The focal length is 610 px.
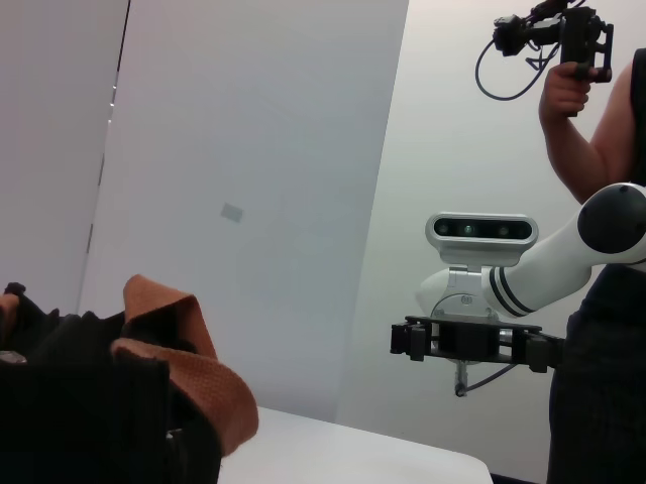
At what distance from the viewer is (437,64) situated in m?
1.807

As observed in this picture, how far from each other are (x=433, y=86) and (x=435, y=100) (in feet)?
0.136

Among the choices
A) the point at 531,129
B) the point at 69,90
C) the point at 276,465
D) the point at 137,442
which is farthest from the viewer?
the point at 531,129

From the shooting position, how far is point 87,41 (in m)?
0.818

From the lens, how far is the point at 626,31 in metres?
1.763

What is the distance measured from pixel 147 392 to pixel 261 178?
2.364 ft

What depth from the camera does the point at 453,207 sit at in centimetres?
182.0

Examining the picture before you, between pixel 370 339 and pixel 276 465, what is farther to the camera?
pixel 370 339

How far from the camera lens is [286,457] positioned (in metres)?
0.676

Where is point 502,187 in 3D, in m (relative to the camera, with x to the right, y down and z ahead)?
(0.539, -0.168, 1.792)

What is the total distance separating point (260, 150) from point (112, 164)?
0.218 meters

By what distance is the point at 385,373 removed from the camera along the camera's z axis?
74.36 inches

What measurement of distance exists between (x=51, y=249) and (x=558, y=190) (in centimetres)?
142.2

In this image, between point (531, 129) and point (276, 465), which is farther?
point (531, 129)

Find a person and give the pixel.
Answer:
(598,368)

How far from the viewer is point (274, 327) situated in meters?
0.908

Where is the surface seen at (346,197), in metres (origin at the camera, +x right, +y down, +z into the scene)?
(0.045, -0.070, 0.903)

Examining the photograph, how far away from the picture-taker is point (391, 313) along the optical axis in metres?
1.873
